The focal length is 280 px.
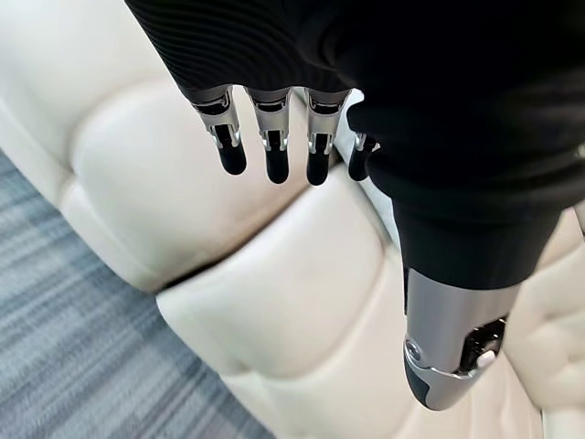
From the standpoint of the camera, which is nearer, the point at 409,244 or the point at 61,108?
the point at 409,244

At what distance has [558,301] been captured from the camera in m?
0.787

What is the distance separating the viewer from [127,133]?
0.311 meters

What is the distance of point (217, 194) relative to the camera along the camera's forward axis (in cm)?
35.0

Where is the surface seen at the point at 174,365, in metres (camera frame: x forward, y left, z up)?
(0.606, 0.264, -0.275)

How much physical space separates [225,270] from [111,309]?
0.342m

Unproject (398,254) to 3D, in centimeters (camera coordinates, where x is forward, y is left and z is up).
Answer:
(59.1, -20.6, -4.0)

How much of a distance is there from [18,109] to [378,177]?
477mm

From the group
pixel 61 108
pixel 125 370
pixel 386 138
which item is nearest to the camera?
pixel 386 138

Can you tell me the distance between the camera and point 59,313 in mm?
502

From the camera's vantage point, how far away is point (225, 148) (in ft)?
0.502

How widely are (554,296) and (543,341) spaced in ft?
0.498

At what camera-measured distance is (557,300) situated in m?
0.788

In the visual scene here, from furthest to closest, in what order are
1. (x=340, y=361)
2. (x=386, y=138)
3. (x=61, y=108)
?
(x=340, y=361) > (x=61, y=108) > (x=386, y=138)

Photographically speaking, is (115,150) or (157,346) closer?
(115,150)

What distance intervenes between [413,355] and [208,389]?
678 mm

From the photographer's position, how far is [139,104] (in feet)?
1.027

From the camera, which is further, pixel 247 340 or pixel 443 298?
pixel 247 340

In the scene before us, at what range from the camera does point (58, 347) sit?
1.603ft

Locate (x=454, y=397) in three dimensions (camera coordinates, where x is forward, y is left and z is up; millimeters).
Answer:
(87, -48, -50)

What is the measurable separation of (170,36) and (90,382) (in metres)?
0.631

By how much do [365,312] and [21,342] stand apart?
0.561m

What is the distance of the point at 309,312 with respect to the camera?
1.310 feet
